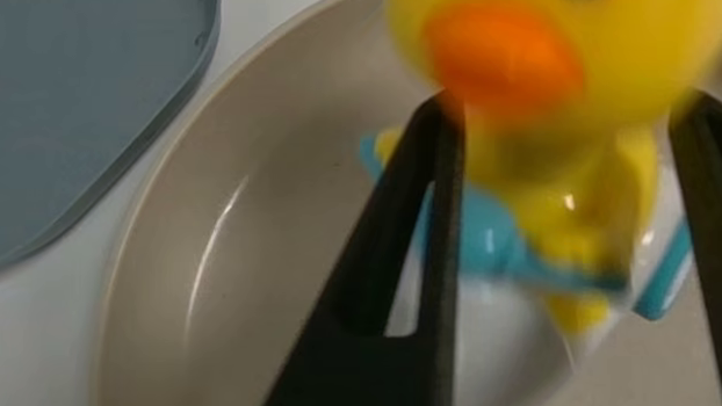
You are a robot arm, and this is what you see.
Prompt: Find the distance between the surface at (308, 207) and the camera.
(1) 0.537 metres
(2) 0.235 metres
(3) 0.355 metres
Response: 2

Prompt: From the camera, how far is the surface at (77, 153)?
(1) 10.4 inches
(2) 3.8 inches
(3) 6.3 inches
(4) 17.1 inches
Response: 1

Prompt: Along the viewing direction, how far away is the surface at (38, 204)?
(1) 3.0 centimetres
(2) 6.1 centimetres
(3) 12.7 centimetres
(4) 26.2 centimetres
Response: 4

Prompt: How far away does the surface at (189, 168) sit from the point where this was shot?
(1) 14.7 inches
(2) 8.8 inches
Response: 2

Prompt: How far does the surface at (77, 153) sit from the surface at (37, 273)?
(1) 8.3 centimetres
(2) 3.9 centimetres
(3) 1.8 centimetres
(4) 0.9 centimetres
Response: 2

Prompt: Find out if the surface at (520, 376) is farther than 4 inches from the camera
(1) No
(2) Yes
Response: 2

